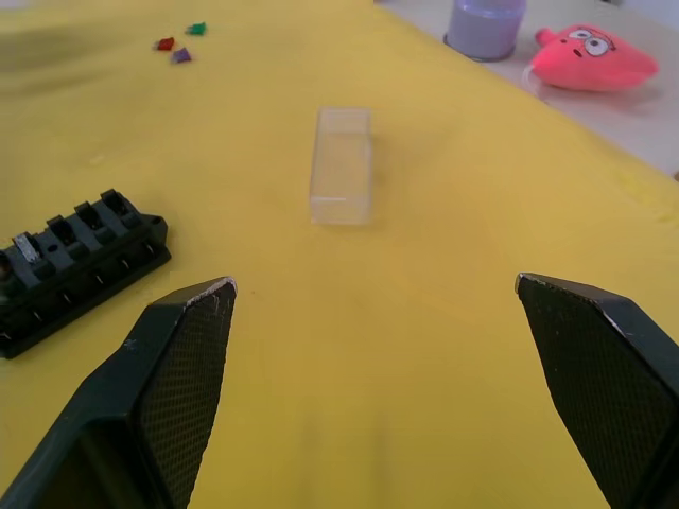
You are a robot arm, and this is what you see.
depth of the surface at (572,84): 390mm
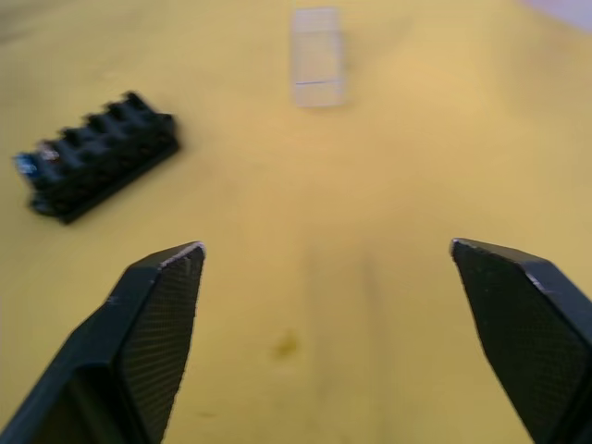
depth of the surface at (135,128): 236mm
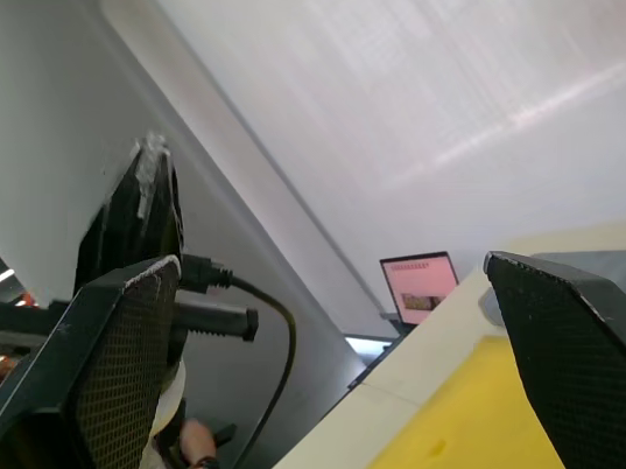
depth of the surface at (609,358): 66mm
